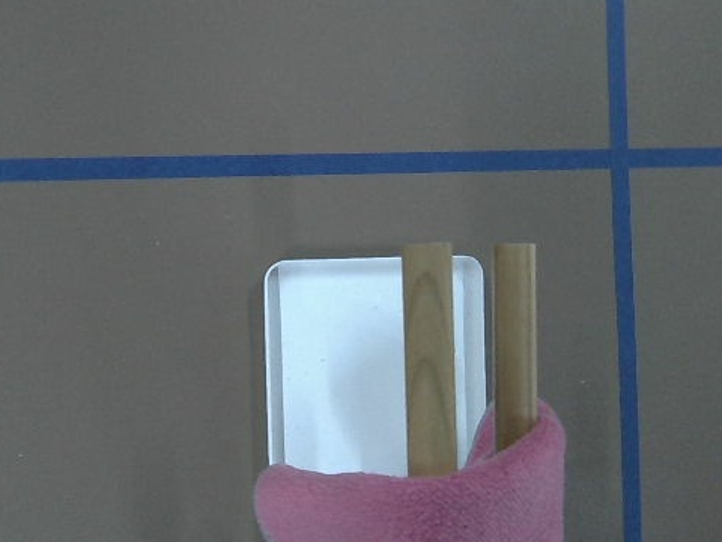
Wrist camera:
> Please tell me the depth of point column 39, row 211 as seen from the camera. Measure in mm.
About 306 mm.
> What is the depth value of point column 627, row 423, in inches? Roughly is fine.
Estimated at 14 in.
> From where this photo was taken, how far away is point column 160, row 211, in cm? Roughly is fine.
About 32 cm.
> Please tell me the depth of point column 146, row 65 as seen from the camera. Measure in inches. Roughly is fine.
13 in from the camera.
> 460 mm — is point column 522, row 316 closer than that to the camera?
yes
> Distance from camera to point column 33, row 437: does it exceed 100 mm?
yes
